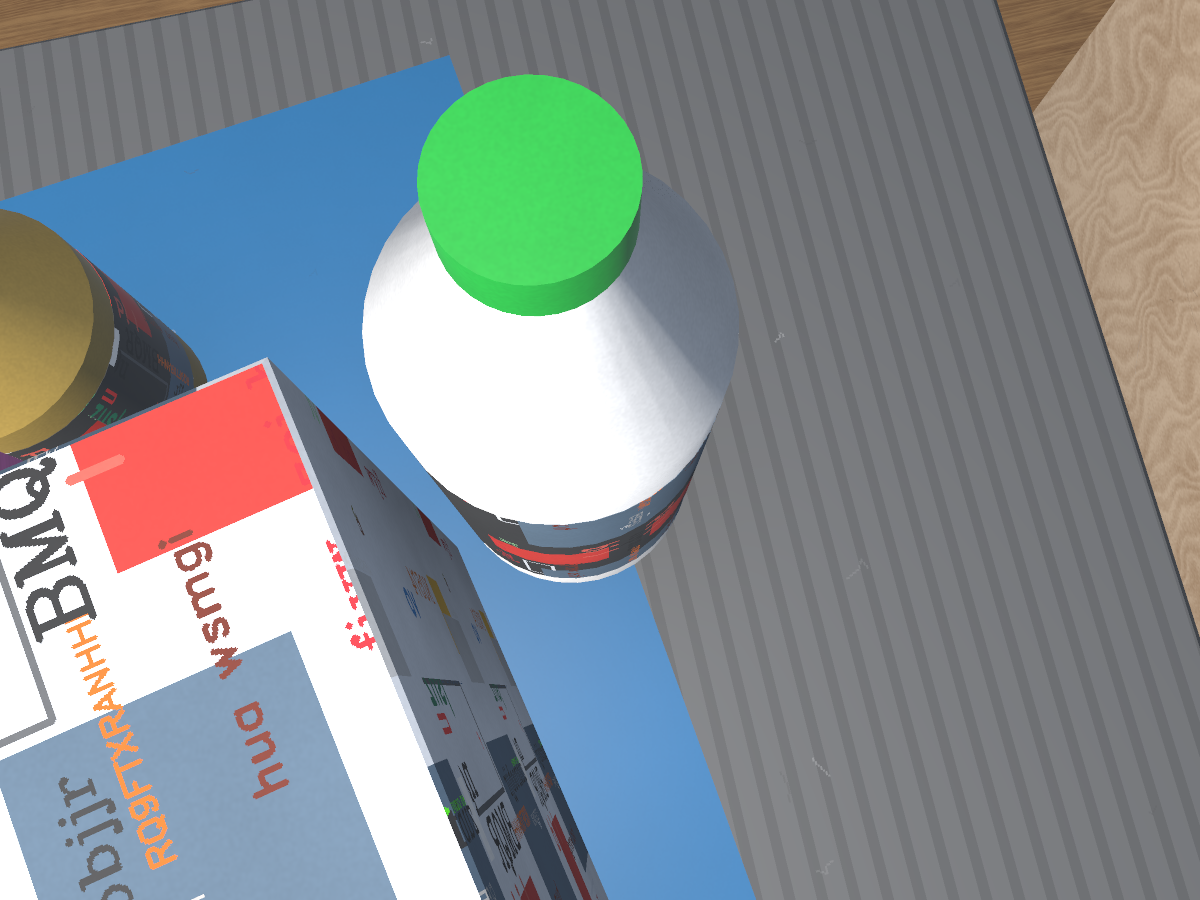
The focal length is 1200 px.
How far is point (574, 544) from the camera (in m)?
0.266
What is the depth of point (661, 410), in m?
0.204
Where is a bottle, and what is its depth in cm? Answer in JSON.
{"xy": [558, 372], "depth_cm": 18.7}
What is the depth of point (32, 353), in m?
0.271
